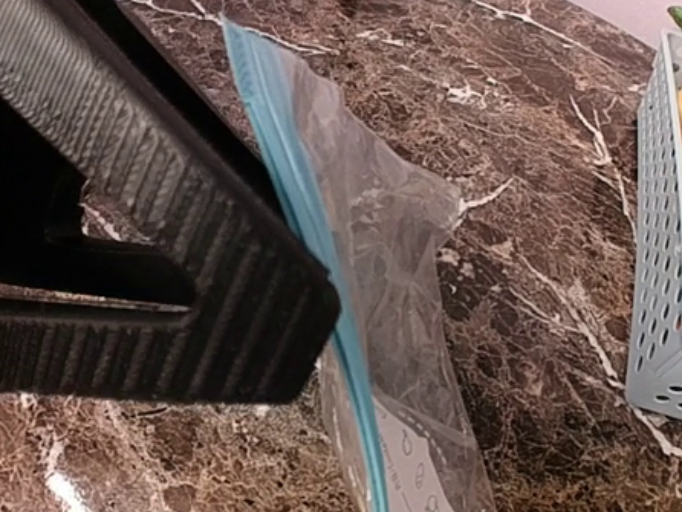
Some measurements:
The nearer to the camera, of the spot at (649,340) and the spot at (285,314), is the spot at (285,314).
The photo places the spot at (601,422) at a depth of 244 millimetres.
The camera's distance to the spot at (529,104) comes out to 390 millimetres.
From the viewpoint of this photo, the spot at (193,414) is 256 millimetres away.
